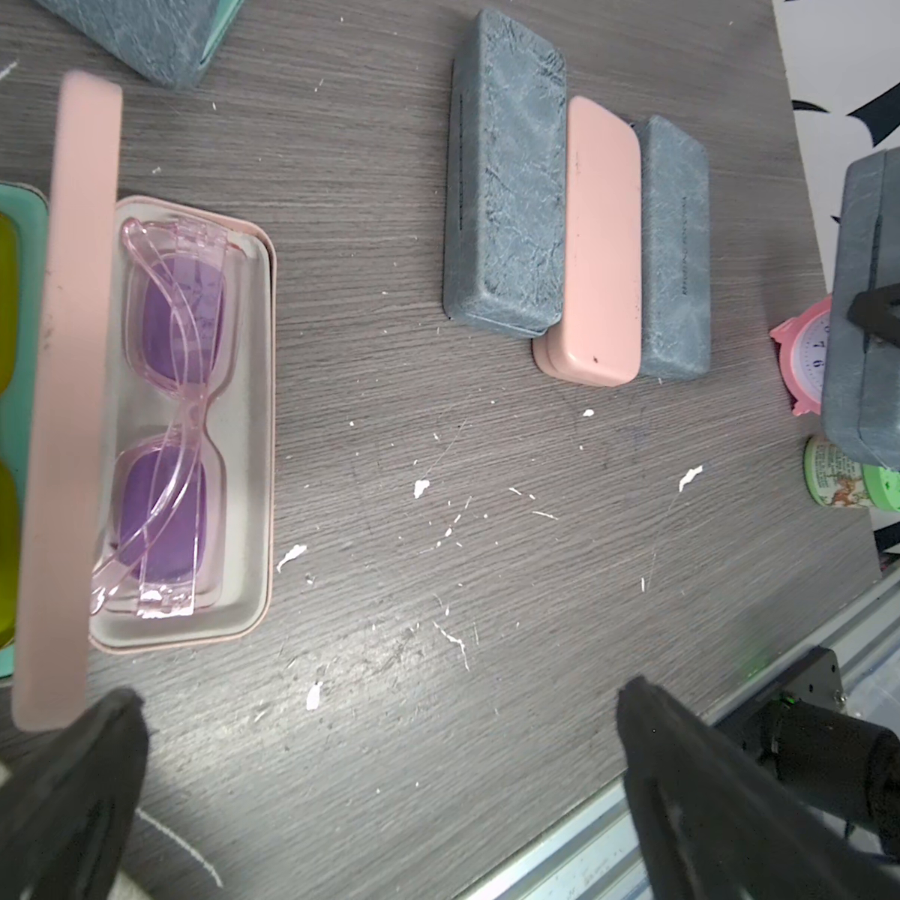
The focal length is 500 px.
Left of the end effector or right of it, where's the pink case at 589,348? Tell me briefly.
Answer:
Right!
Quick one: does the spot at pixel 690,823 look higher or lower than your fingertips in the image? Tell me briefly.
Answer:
In the image, the spot at pixel 690,823 appears lower than the fingertips.
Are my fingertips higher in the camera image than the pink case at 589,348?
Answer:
No.
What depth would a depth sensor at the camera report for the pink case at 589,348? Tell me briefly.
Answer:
Looks like 292 mm.
